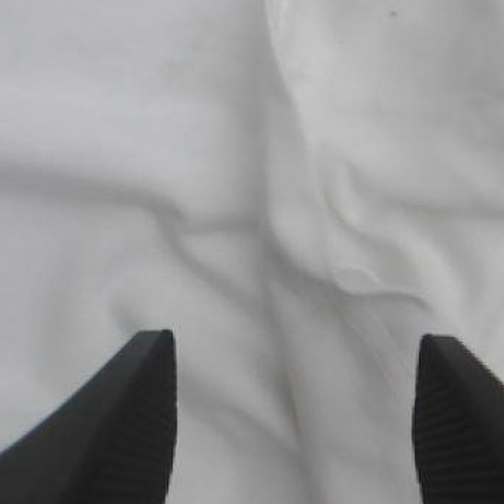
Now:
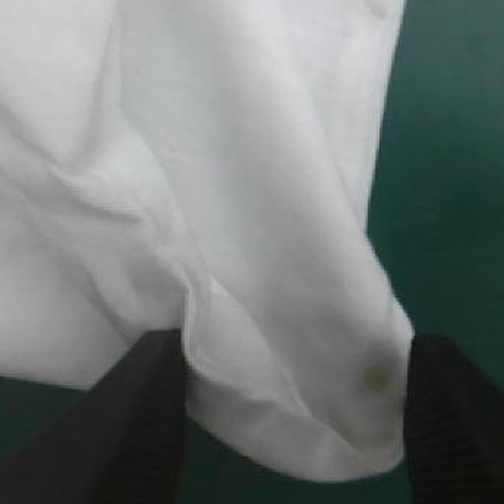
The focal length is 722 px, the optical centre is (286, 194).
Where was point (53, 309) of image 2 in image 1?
out of view
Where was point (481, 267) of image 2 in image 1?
out of view
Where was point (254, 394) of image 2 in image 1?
out of view
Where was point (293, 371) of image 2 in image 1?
out of view
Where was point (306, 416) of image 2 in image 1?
out of view
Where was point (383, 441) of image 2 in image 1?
out of view
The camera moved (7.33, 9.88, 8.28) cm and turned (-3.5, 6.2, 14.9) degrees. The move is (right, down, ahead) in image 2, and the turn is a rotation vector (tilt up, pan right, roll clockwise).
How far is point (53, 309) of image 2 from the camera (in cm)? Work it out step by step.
Same point in image 1: out of view, so can't triangulate
Depth ≈ 13.5 cm
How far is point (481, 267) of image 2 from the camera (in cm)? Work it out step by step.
Same point in image 1: out of view, so can't triangulate
Depth ≈ 14.0 cm
